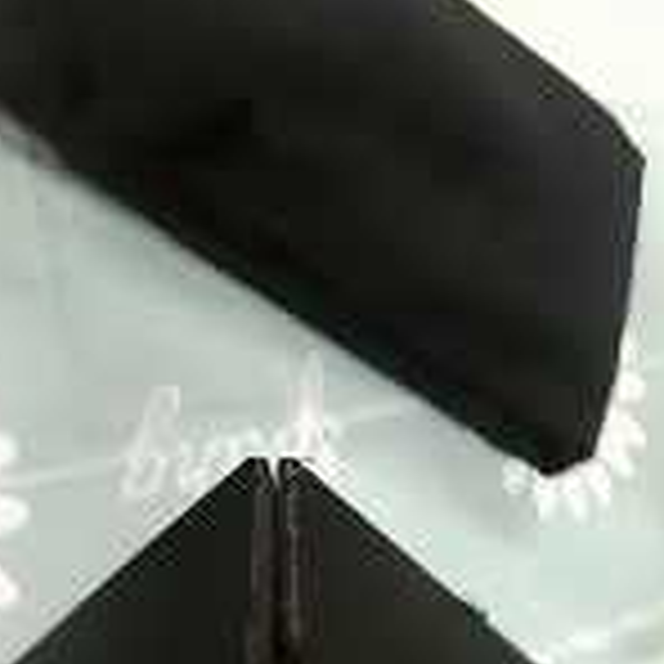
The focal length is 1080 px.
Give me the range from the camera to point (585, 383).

18.8 inches or so.

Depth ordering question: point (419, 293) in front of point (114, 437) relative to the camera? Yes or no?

no

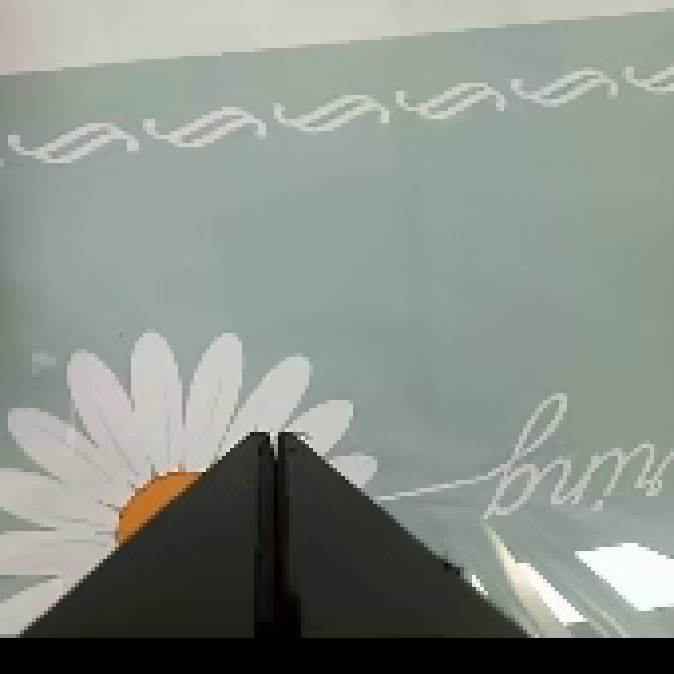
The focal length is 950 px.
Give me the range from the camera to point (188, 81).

9.9 inches or so.

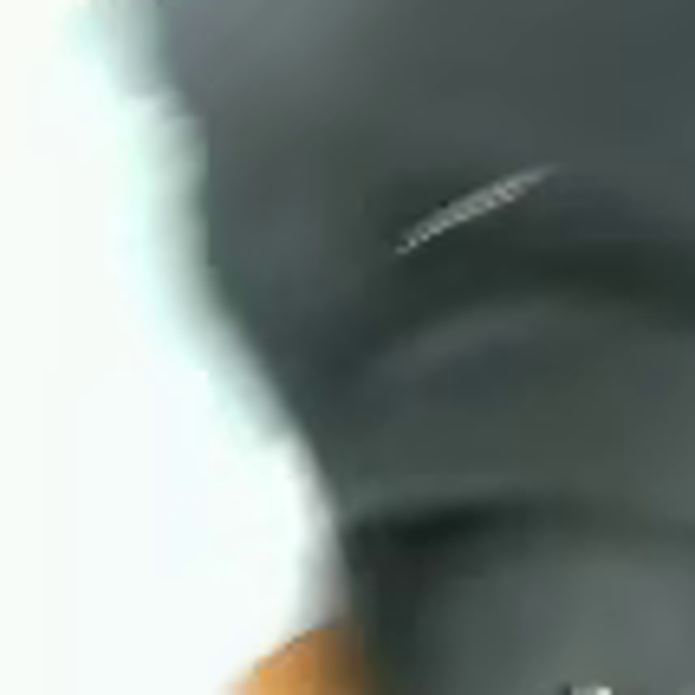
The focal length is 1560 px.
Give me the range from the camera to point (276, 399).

10.3 inches or so.

